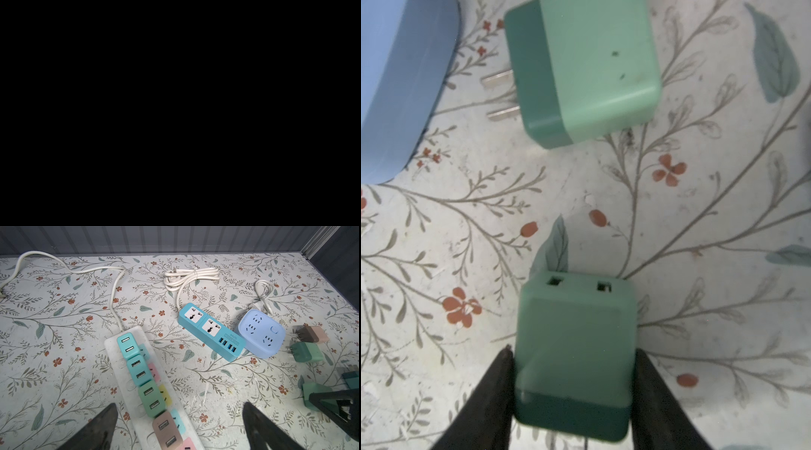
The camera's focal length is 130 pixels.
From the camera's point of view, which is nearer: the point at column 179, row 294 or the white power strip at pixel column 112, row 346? white power strip at pixel column 112, row 346
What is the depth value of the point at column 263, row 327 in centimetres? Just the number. 29.6
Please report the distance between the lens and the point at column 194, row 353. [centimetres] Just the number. 28.4
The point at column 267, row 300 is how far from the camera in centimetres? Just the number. 38.4
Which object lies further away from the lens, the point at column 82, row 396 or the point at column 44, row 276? point at column 44, row 276
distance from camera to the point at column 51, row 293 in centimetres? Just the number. 32.4
